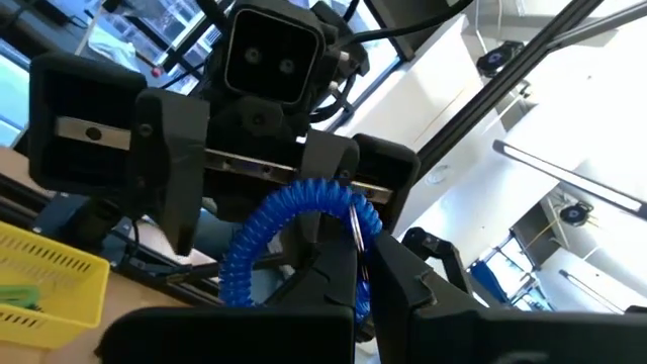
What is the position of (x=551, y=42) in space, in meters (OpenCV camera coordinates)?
(0.439, -0.279, 0.632)

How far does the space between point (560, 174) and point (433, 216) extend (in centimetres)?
109.0

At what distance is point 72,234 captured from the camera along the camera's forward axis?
18.28 inches

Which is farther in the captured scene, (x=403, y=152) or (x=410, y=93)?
(x=410, y=93)

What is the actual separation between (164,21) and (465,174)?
9.155 ft

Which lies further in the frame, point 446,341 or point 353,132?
point 353,132

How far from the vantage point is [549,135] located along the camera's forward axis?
115.20 inches

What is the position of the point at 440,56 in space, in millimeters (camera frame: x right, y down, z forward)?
(1055, -1200, 3016)

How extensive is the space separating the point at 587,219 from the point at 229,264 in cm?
488.2

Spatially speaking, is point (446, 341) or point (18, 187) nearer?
point (446, 341)

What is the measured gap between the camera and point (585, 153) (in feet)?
9.009

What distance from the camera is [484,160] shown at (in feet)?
10.107

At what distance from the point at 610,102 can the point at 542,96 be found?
0.666 m

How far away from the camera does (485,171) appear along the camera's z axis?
308.3 cm

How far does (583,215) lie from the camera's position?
12.559 ft

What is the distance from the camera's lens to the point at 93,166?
0.513ft

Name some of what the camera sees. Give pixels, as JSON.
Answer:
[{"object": "ribbed blue coil", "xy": [265, 243]}]

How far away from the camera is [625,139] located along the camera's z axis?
8.635 feet
